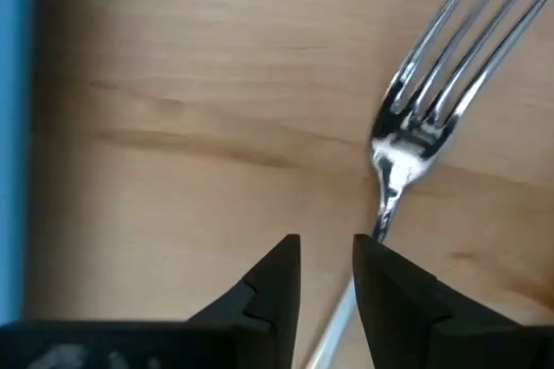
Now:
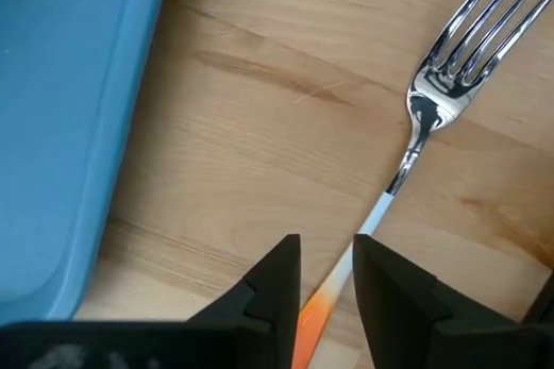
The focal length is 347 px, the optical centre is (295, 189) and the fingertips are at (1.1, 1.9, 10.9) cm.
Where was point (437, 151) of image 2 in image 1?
[415, 205]
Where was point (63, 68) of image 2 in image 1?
out of view
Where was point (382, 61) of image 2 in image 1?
[334, 111]
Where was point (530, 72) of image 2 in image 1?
[512, 100]
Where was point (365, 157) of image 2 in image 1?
[332, 224]
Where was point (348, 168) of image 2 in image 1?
[312, 239]
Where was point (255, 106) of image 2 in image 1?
[189, 185]
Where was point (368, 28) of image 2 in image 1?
[310, 74]
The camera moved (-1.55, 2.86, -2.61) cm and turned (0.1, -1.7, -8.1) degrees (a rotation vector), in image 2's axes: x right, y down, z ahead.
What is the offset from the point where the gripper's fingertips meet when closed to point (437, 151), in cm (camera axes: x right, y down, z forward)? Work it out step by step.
Same point in image 1: (415, 205)
Lens distortion: small
Without the rotation = (415, 205) rotated by (-0.1, 1.7, 8.1) degrees = (423, 223)
Parallax in y = 223 - 151 = 72 px
Pixels from centre = 223 - 189 = 34 px
Depth = (focal length * move down - pixels from centre * move ahead) / parallax = (347 * 2.86 - 34 * (-2.61)) / 72 = (992.42 - (-88.74)) / 72 = 1081.16 / 72 = 15.0 cm
Right of the camera = (x - centre x) * depth / focal length = (437 - 295) * 15.0 / 347 = 6.1 cm
Down from the camera = (y - centre y) * depth / focal length = (151 - 189) * 15.0 / 347 = -1.6 cm
From the fingertips = (right, down, depth) - fingertips = (6.1, -1.6, 15.0) - (1.1, 1.9, 10.9) = (5.0, -3.5, 4.1) cm
Would the fingertips close on that exact spot? no
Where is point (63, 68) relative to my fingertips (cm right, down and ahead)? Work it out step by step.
Same point in image 1: out of view, so can't triangulate
Estimated depth: about 13.9 cm
Right of the camera = (x - centre x) * depth / focal length = (63 - 295) * 13.9 / 347 = -9.3 cm
Down from the camera = (y - centre y) * depth / focal length = (68 - 189) * 13.9 / 347 = -4.8 cm
From the fingertips = (right, down, depth) - fingertips = (-9.3, -4.8, 13.9) - (1.1, 1.9, 10.9) = (-10.4, -6.7, 3.0) cm
Would the fingertips close on that exact spot? no
